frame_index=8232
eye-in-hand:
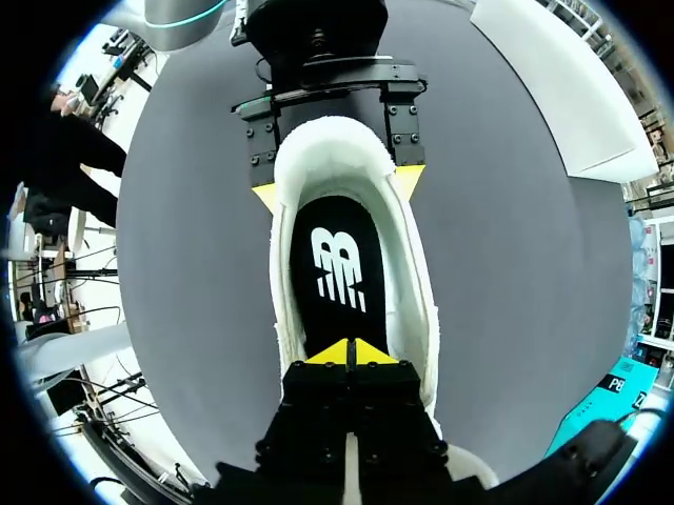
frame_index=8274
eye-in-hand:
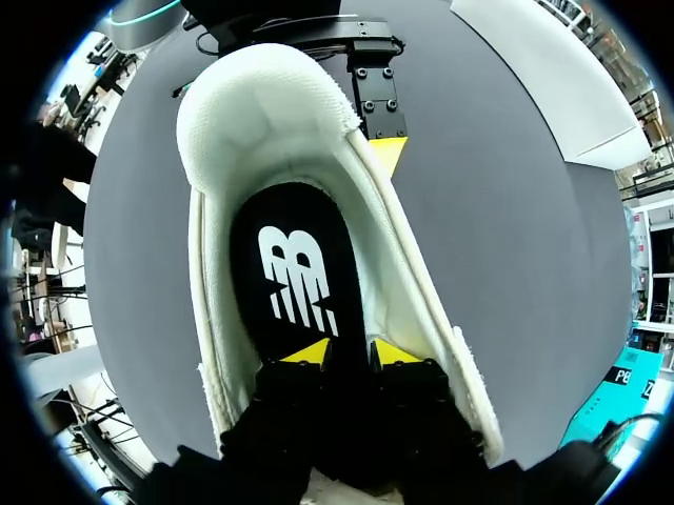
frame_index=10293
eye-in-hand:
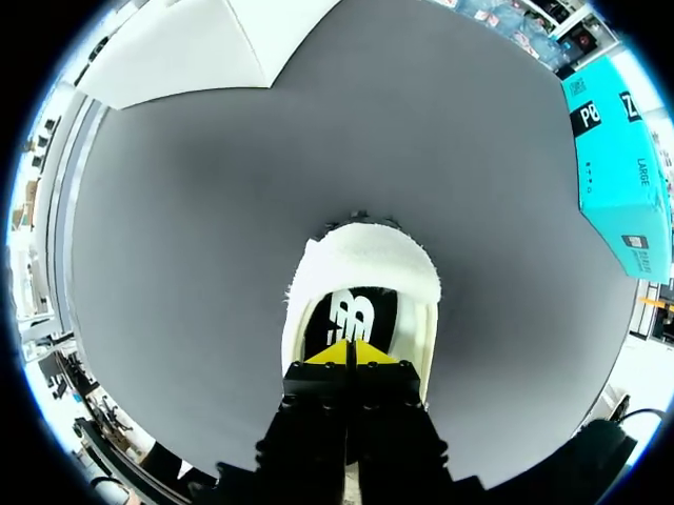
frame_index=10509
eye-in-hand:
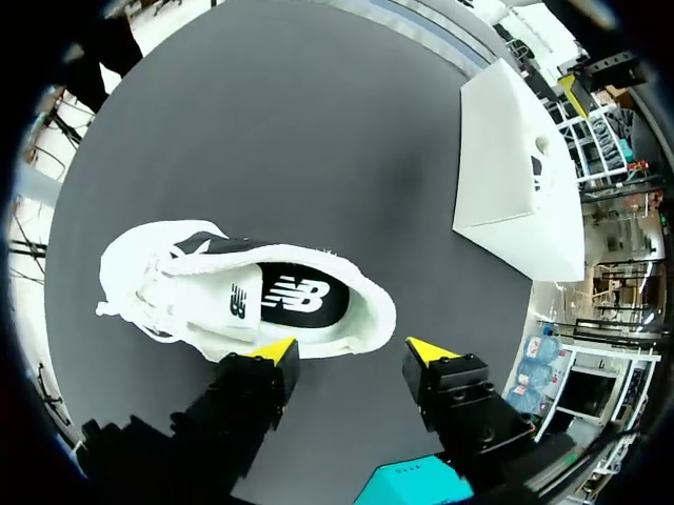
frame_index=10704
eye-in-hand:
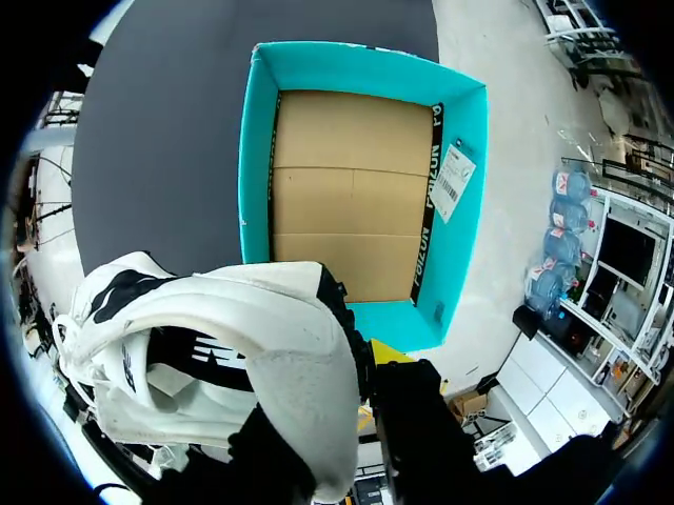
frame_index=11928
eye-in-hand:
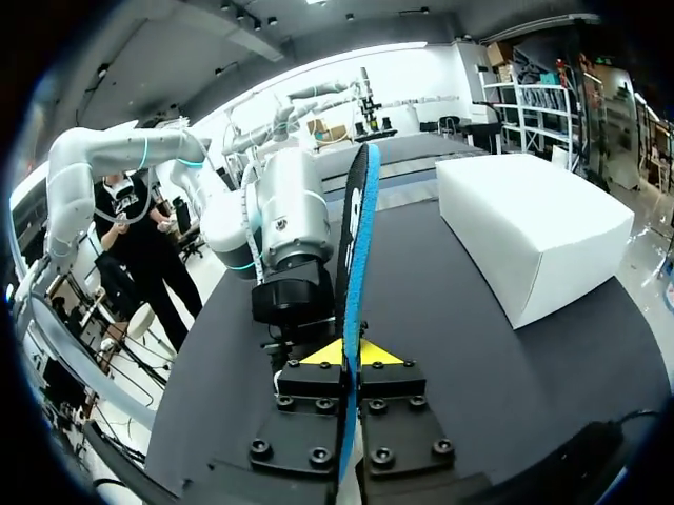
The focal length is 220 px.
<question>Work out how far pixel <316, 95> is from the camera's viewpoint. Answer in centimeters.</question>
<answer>105.5 centimeters</answer>
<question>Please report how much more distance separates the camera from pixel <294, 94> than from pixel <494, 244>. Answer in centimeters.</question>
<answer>71.5 centimeters</answer>
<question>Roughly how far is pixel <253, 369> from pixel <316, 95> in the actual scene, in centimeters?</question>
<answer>138.2 centimeters</answer>
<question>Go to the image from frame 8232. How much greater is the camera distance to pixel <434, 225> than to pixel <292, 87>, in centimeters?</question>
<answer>7.6 centimeters</answer>
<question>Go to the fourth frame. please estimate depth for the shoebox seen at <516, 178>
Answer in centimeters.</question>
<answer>19.6 centimeters</answer>
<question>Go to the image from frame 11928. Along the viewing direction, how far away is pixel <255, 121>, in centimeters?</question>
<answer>138.3 centimeters</answer>
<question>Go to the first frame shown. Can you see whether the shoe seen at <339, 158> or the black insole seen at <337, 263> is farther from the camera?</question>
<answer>the black insole</answer>
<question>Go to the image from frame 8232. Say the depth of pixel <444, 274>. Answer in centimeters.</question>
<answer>18.3 centimeters</answer>
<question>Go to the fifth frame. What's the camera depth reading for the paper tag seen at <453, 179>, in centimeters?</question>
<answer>29.1 centimeters</answer>
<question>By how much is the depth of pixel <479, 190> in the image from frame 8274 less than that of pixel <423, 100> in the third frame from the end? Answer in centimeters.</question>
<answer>15.3 centimeters</answer>
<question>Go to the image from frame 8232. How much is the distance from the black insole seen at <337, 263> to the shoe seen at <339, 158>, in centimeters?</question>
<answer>6.9 centimeters</answer>
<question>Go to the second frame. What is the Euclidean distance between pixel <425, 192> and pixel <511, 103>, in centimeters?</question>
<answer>19.1 centimeters</answer>
